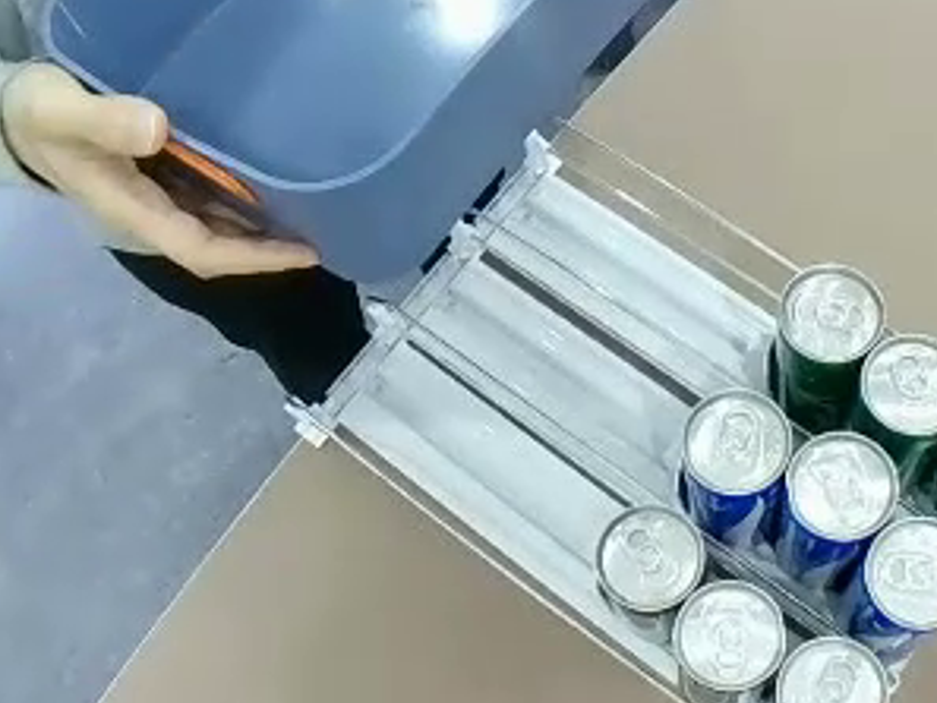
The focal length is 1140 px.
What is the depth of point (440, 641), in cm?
65.0
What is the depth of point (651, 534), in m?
0.533
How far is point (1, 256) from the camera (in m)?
1.783
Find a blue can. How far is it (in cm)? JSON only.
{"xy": [913, 584], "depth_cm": 49.8}
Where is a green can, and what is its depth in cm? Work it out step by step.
Location: (831, 316)
Edge pixels: (777, 329), (862, 362)
Apparent size = √((862 − 777)² + (362 − 329)²) = 91 px
True size ≈ 4.4 cm
Distance from the camera = focal length × true size ÷ apparent size = 1140 × 4.4 ÷ 91 = 55.1 cm
